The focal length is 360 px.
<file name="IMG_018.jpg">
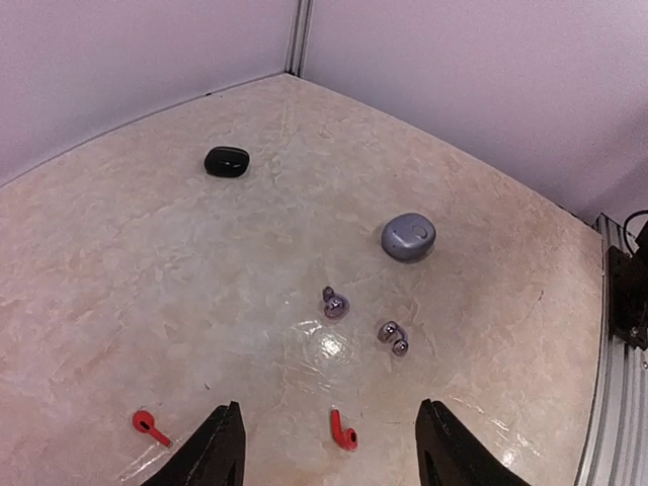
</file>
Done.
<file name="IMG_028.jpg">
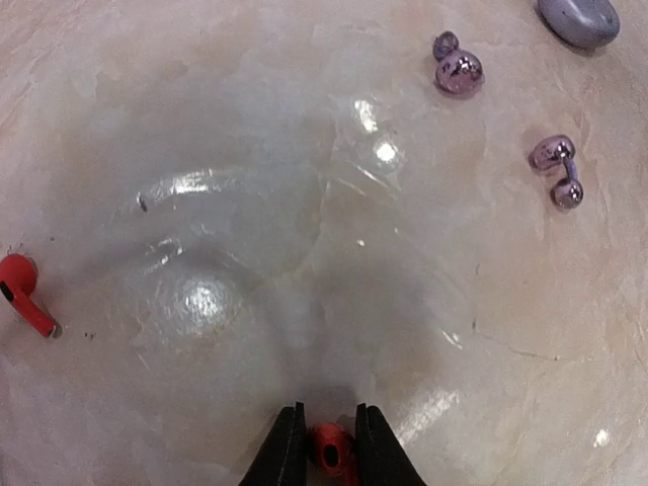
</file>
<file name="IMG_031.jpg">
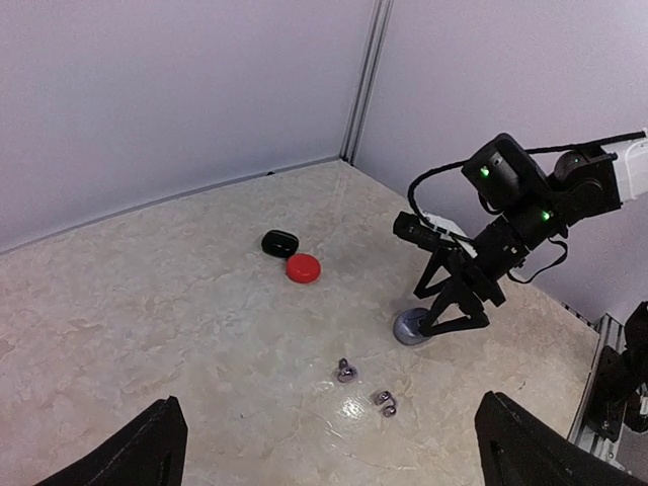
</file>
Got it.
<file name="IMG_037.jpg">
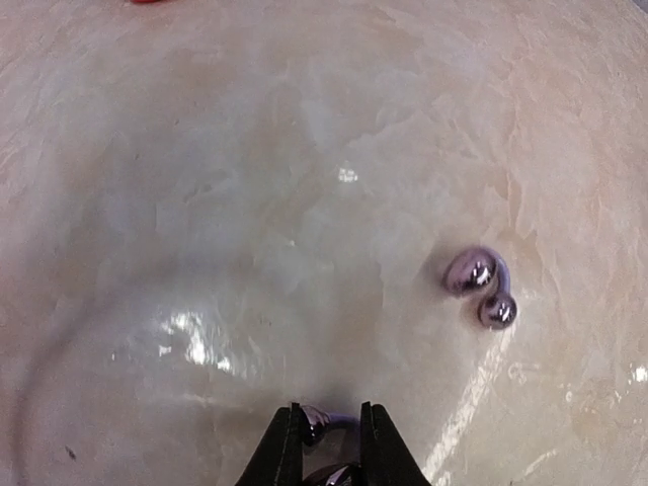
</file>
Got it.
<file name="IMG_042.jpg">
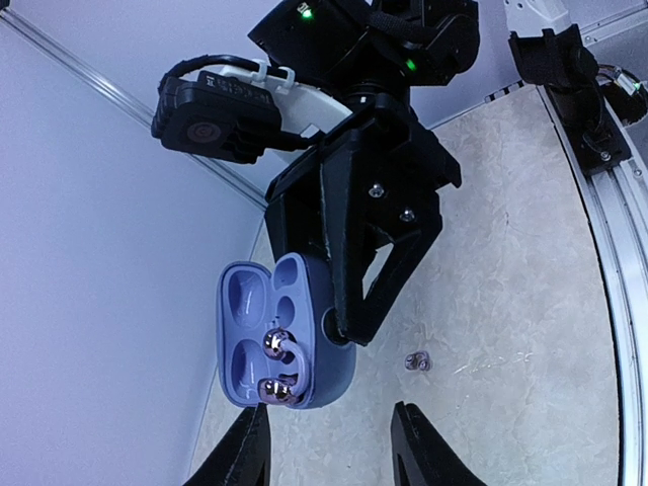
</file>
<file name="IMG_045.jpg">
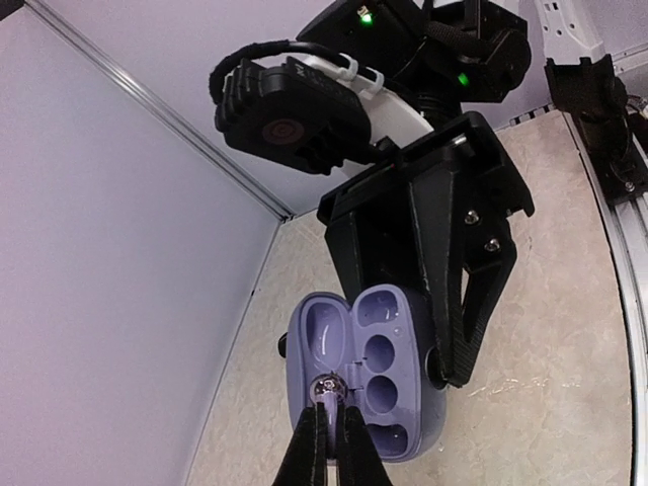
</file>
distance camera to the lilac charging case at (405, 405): 106mm
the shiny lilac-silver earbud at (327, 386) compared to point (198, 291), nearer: the shiny lilac-silver earbud at (327, 386)
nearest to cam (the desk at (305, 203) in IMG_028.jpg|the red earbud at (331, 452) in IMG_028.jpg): the red earbud
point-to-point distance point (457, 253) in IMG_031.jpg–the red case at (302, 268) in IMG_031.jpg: 213mm
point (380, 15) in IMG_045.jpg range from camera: 171mm
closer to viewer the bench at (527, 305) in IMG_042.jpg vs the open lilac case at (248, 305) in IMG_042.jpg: the open lilac case
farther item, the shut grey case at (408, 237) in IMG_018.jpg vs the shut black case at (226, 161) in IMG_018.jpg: the shut black case
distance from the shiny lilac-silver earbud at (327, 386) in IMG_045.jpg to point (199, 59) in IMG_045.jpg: 755mm
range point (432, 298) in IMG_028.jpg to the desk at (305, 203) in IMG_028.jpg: 50mm
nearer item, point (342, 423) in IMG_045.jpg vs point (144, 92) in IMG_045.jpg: point (342, 423) in IMG_045.jpg
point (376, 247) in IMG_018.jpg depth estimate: 370mm
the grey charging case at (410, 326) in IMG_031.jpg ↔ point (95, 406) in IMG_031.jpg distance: 376mm
